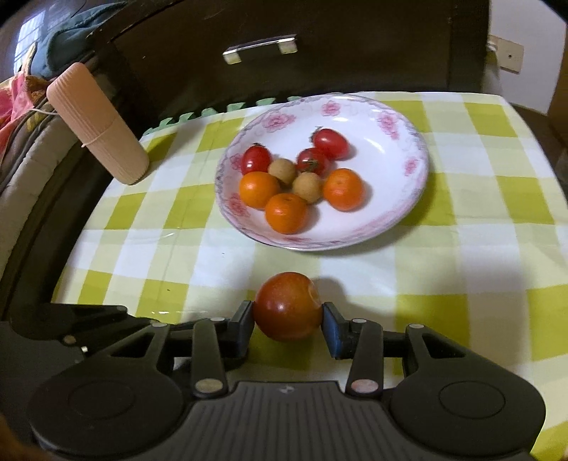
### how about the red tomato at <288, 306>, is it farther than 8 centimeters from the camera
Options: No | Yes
Yes

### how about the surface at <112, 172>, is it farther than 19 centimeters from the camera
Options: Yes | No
Yes

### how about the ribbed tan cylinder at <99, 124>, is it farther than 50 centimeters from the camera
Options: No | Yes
No

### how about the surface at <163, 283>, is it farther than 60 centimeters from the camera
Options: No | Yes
No

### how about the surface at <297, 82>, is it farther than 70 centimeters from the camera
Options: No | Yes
No

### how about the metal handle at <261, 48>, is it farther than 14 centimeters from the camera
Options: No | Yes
Yes

